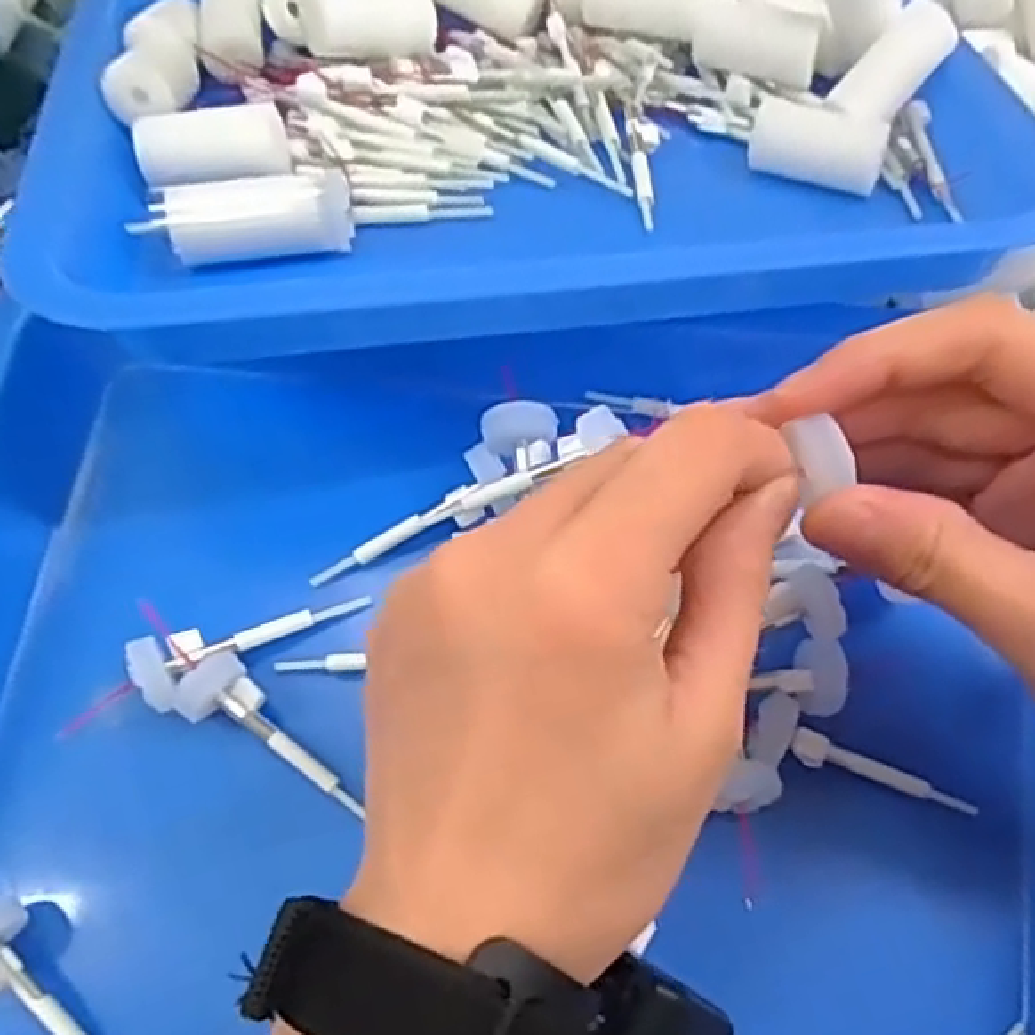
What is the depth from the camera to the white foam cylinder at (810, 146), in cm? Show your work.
Opposite edges: (751, 128), (884, 162)
Real size parallel to the image plane ≈ 4.3 cm
Apparent size = √((884 - 751)² + (162 - 128)²) = 137 px
Focal length ≈ 1020 px
Distance = focal length × real size / apparent size = 1020 × 4.3 / 137 = 32.0 cm
